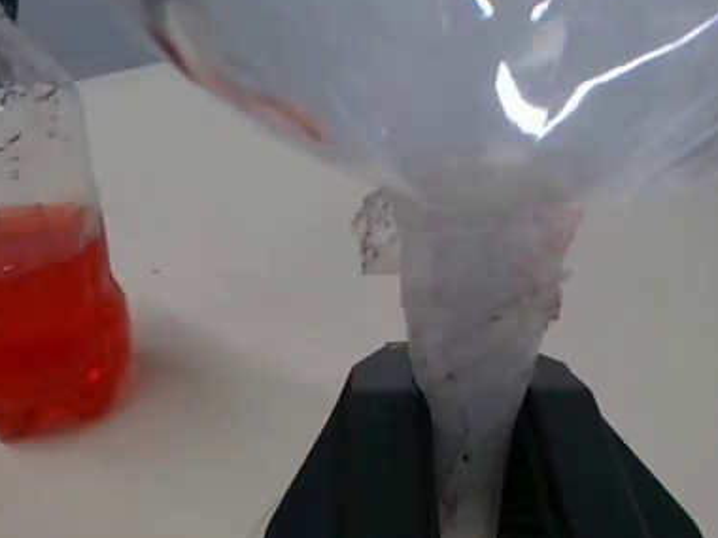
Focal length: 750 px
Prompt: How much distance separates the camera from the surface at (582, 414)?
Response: 73 millimetres

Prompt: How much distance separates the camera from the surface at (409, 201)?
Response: 62 millimetres

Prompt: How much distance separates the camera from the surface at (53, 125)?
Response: 229 millimetres

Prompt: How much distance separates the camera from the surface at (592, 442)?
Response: 70 millimetres

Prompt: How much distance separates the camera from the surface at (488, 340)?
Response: 68 millimetres

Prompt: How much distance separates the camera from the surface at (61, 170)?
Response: 233 millimetres

